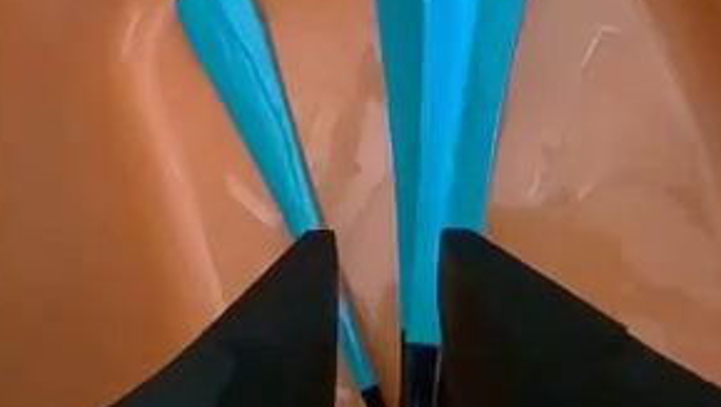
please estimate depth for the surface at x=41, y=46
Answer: Maybe 15.4 centimetres.
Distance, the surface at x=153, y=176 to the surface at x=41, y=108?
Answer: It's about 3.1 centimetres.
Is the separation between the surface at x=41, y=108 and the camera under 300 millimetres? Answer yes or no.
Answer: Yes.
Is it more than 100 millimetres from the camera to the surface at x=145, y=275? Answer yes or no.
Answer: Yes.
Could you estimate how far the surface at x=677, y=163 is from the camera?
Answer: Depth: 16.5 centimetres.
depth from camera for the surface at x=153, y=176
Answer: 17.5 centimetres or so.
